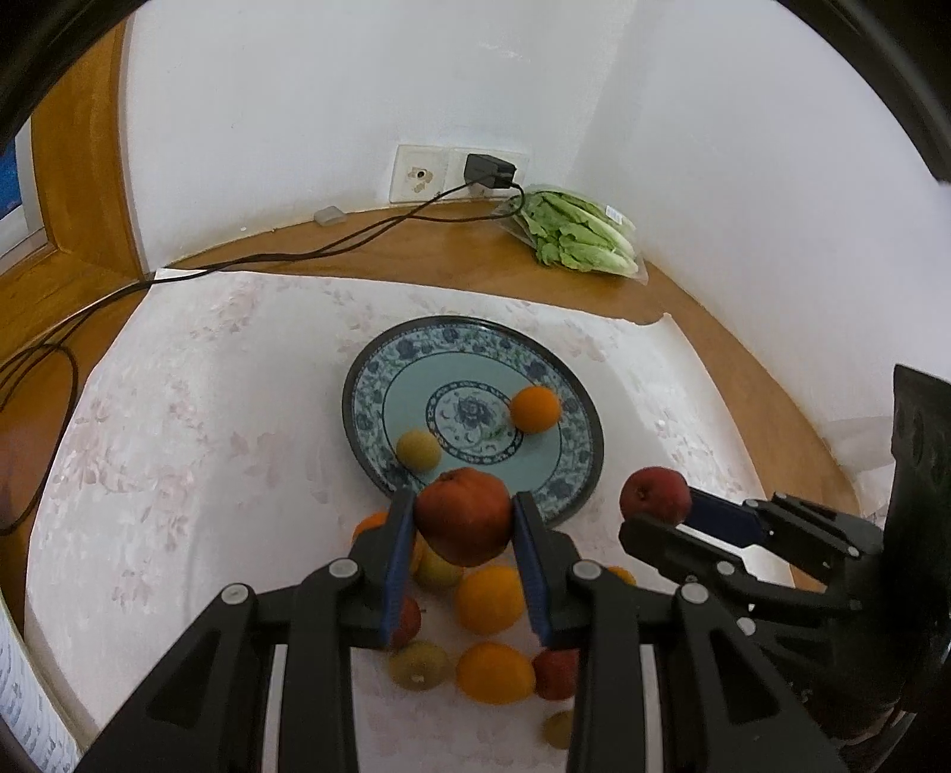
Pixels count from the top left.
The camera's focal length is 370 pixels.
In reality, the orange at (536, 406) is 0.03 m wide.
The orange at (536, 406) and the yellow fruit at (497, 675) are 0.16 m apart.
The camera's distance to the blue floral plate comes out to 0.26 m.
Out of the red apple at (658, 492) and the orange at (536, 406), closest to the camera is the red apple.
